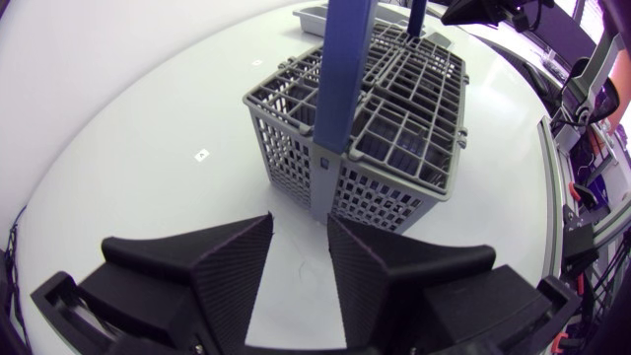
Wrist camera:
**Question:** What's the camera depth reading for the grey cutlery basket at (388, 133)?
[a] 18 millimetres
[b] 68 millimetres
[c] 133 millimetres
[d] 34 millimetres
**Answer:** c

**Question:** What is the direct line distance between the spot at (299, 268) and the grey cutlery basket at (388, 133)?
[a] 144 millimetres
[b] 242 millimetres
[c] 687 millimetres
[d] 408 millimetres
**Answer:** a

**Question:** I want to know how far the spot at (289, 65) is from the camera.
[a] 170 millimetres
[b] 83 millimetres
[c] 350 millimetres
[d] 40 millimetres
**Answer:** a

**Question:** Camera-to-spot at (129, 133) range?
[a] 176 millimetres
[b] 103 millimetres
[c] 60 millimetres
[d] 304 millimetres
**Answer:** d

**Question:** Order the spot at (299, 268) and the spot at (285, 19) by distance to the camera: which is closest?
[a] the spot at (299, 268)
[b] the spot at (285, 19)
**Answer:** a

